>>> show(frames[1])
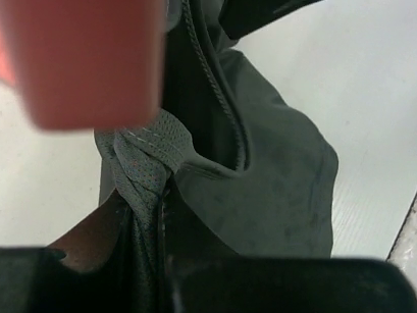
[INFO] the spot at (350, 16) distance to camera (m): 0.508
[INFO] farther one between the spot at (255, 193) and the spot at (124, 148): spot at (255, 193)
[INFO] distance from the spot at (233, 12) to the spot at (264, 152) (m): 0.309
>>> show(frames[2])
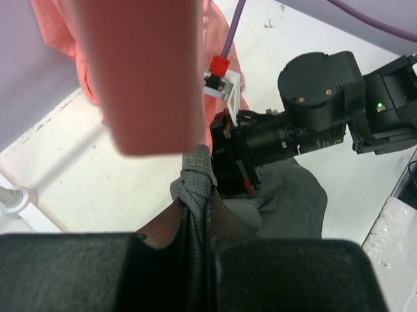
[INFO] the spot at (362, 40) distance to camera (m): 0.645
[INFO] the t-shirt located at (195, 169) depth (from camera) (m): 0.108
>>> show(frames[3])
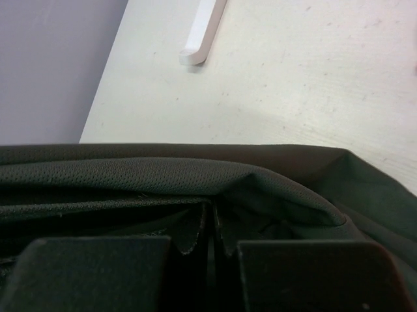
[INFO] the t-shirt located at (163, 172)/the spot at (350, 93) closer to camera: t-shirt located at (163, 172)
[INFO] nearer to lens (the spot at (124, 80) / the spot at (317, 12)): spot at (317, 12)
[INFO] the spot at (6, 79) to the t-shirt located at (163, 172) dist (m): 0.572
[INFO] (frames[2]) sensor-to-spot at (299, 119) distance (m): 0.244
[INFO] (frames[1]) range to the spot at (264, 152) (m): 0.444
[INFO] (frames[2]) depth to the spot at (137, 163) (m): 0.535
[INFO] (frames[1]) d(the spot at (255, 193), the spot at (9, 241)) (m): 0.267
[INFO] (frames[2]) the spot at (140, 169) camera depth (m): 0.530
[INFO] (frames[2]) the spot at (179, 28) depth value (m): 0.067
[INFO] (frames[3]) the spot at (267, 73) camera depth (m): 0.290
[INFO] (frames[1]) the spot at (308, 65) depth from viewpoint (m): 0.486
